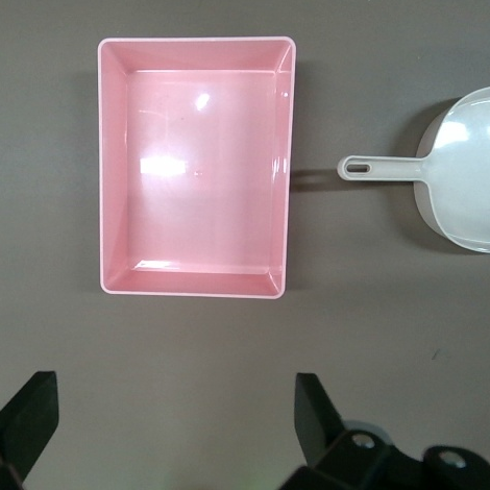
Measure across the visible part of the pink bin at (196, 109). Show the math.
True span ≈ 32.3 cm
Edges: (196, 39), (196, 294)
Span in the image = 294 - 39 = 255 px
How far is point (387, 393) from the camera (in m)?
0.627
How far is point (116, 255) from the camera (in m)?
0.577
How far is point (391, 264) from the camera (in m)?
0.607
